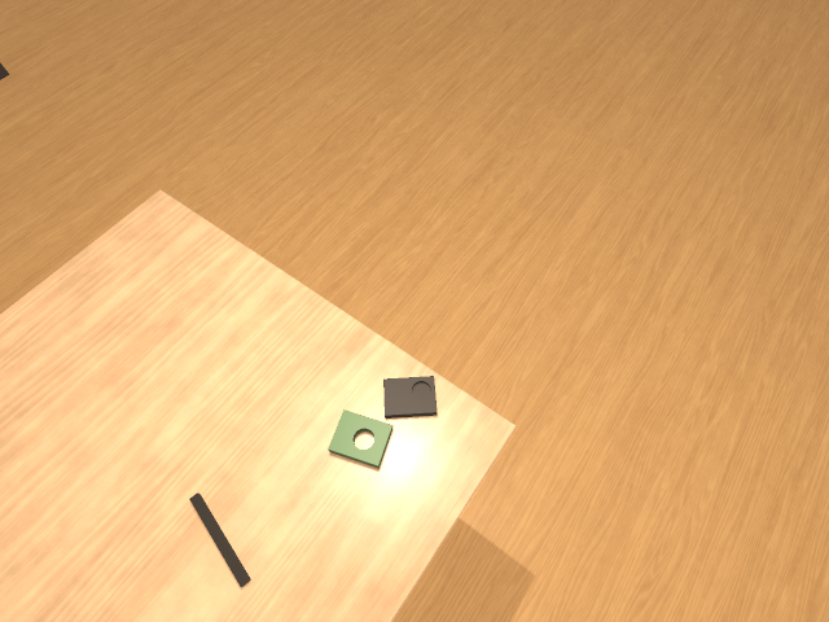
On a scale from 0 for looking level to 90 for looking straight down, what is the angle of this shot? ~61°
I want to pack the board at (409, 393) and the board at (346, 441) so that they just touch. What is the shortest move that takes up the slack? ~11 millimeters
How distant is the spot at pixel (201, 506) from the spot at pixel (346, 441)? ~218 millimeters
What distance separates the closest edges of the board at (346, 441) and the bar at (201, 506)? ~177 millimeters
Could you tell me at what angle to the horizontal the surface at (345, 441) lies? ~0°
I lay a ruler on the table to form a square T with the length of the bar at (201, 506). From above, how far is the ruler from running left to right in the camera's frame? ~39°
